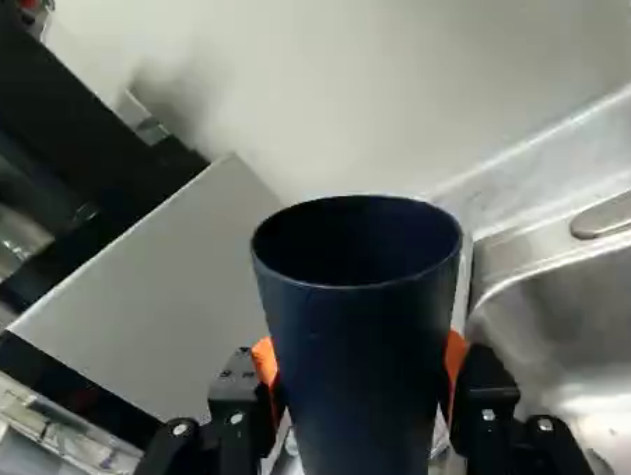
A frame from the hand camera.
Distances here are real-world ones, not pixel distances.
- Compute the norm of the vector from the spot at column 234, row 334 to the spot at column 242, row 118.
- 34.5 centimetres
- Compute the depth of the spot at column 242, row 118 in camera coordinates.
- 57.6 centimetres
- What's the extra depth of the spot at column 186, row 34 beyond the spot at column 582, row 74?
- 18.1 centimetres
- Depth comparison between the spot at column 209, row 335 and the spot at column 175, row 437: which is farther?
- the spot at column 209, row 335
